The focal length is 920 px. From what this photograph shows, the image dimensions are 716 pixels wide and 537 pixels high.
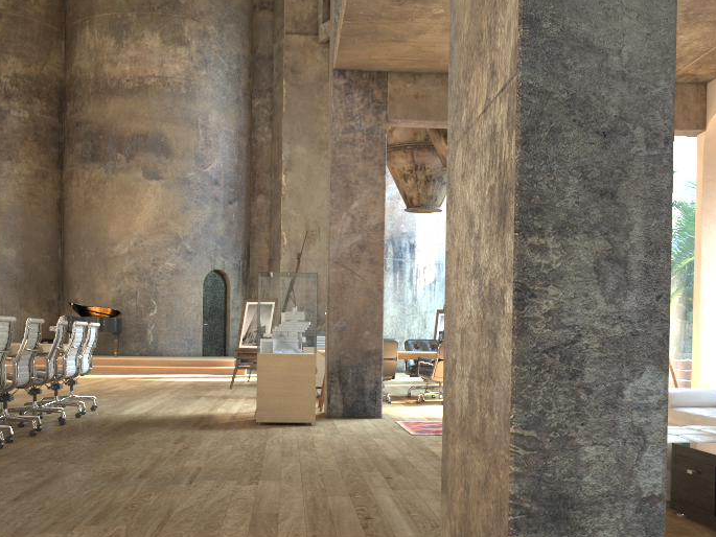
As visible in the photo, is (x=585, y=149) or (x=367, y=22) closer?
(x=585, y=149)

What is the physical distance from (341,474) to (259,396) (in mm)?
3353

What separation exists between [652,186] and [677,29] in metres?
7.00

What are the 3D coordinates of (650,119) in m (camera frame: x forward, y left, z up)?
(2.59, -0.81, 0.41)

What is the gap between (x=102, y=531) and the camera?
408cm

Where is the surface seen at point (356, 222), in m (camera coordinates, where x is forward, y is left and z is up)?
(10.27, 0.01, 0.51)

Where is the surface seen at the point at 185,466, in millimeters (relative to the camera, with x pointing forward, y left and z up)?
(6167, 1177, -1350)

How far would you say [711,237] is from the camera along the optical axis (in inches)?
418

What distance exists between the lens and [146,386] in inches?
621

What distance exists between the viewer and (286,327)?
27.6 metres

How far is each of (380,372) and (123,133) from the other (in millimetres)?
15449

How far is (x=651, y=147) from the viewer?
8.48 ft

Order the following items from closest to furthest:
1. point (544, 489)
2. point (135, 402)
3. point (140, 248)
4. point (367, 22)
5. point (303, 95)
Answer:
point (544, 489)
point (367, 22)
point (135, 402)
point (303, 95)
point (140, 248)

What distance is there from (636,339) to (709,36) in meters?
7.43

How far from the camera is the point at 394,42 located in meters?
9.42

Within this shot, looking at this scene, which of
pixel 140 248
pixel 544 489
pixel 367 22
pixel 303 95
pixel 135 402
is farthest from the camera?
pixel 140 248

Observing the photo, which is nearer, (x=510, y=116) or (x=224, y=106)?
(x=510, y=116)

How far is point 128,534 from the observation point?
402 cm

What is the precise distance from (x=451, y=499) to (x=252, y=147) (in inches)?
905

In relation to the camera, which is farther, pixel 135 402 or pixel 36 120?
pixel 36 120

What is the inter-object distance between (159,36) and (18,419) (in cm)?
1752

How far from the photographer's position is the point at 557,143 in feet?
8.42

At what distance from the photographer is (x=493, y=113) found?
2854 mm
